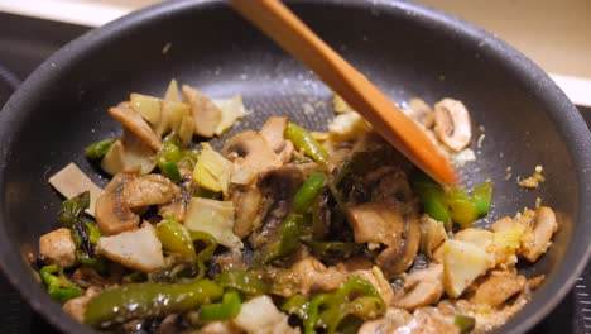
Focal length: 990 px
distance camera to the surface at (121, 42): 53.7cm
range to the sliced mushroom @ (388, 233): 46.7cm
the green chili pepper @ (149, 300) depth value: 42.7cm
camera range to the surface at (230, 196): 49.7cm
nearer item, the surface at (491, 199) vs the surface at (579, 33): The surface at (491, 199)
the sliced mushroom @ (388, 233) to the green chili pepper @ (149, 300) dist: 11.7cm
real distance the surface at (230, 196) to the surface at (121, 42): 11.0cm
